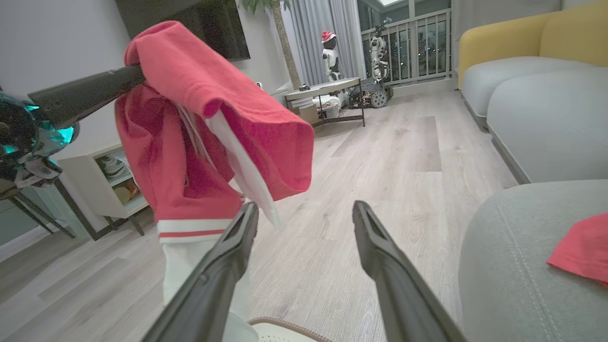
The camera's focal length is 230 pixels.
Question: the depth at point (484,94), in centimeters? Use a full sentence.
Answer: Point (484,94) sits 147.9 cm from the camera.

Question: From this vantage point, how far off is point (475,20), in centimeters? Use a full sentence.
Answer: The z-distance from the camera to point (475,20) is 268.0 cm.

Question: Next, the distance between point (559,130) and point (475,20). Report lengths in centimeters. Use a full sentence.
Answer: The real-world distance between point (559,130) and point (475,20) is approximately 287.5 cm.

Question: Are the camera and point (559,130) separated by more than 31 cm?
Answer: Yes.

